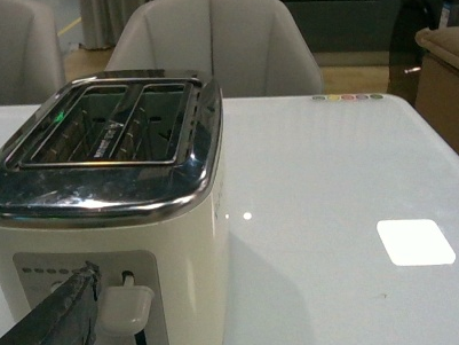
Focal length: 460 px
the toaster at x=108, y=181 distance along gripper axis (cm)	15.1
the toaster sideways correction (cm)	left by 8.0
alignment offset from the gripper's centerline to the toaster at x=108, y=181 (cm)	left by 8.0; down by 7.1
